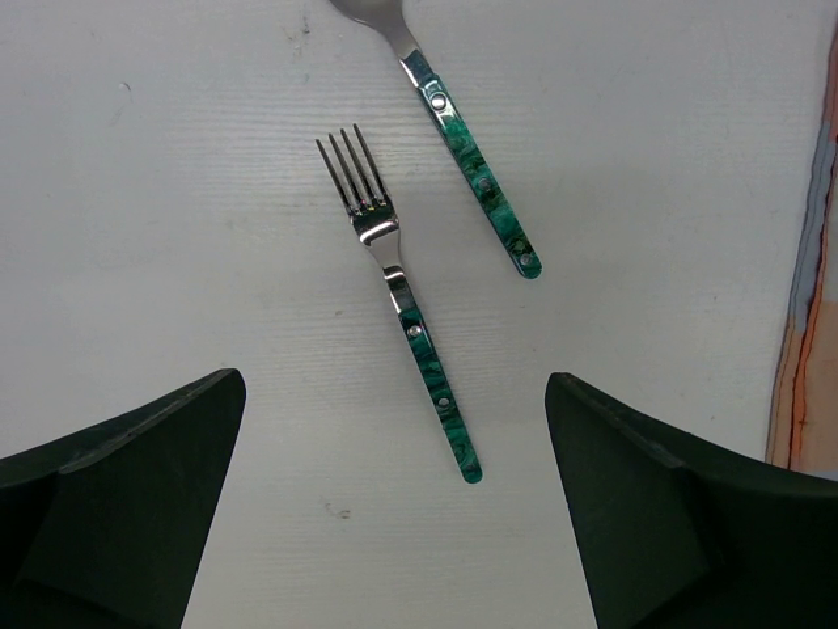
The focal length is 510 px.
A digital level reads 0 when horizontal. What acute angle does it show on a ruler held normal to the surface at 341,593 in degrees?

about 90 degrees

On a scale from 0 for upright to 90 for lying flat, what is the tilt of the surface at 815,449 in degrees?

about 90 degrees

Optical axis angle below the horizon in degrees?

about 76 degrees

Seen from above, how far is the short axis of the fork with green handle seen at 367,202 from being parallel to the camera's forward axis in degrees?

about 67 degrees

